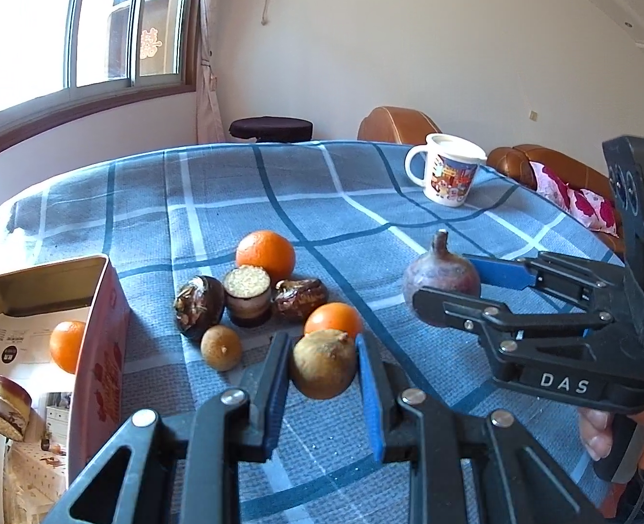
From the viewpoint of this photo, the surface at (416,138) is 4.1 feet away.
Depth-wise, the surface at (245,132) exceeds the surface at (305,497) by 5.7 feet.
From where the picture was taken, the surface at (459,297) is about 0.5 feet away.
When the surface at (93,173) and the surface at (301,45) are compared by distance to the camera, the closer is the surface at (93,173).
From where the picture was taken, the surface at (475,39) is about 5.7 feet away.
